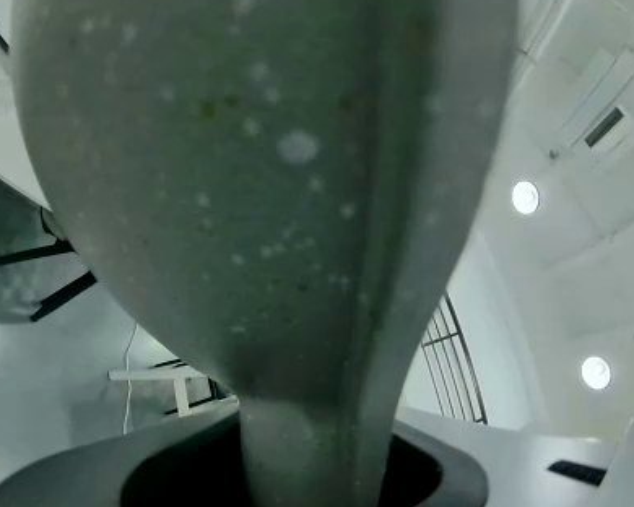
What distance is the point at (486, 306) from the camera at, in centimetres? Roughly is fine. 374 centimetres.
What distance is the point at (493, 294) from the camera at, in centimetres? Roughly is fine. 378 centimetres.
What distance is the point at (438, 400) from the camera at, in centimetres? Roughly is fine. 333 centimetres.
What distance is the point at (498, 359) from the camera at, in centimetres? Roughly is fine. 334 centimetres.
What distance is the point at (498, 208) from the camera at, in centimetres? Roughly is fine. 372 centimetres.
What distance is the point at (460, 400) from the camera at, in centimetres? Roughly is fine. 322 centimetres.
